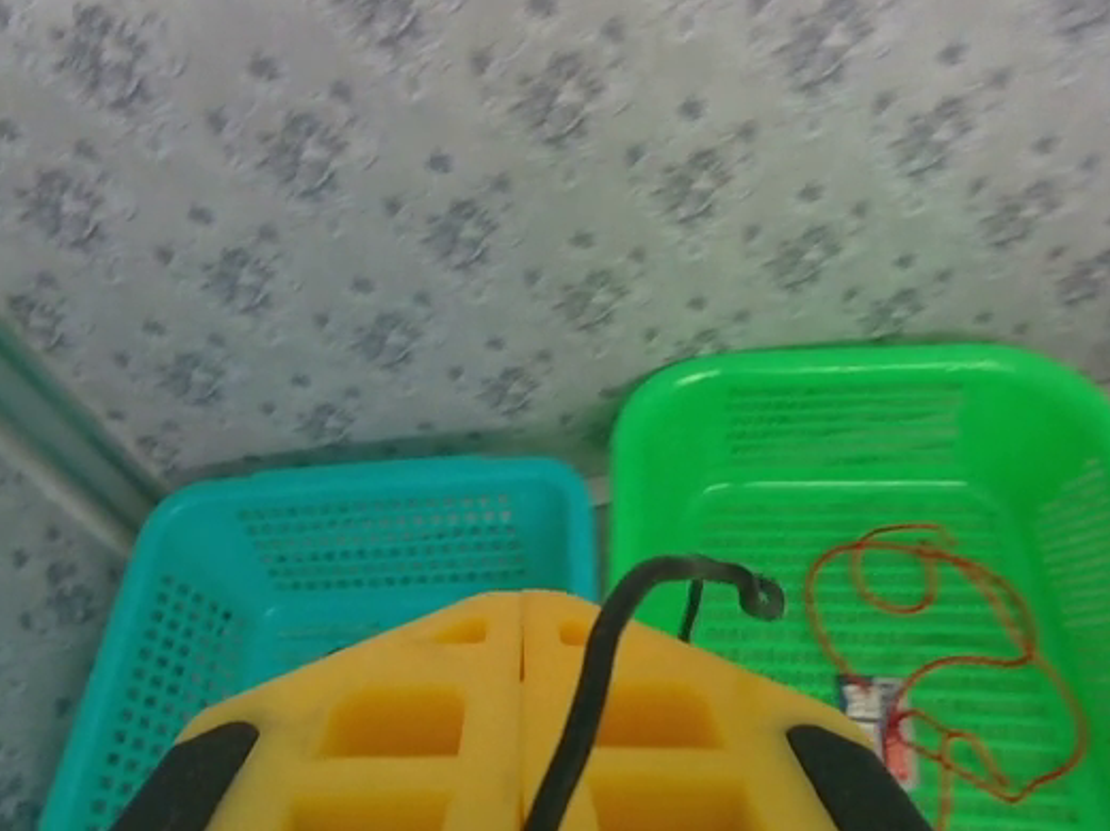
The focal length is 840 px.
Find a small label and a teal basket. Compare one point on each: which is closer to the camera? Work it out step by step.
Small label: at (866, 695), depth ≈ 44.5 cm
Teal basket: at (258, 574), depth ≈ 52.7 cm
Compare the depths: 44.5 < 52.7
Answer: small label
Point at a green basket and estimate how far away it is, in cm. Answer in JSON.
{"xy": [761, 461], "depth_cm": 52.9}
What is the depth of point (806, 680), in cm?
45.8
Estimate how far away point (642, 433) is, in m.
0.473
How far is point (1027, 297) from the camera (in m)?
0.490
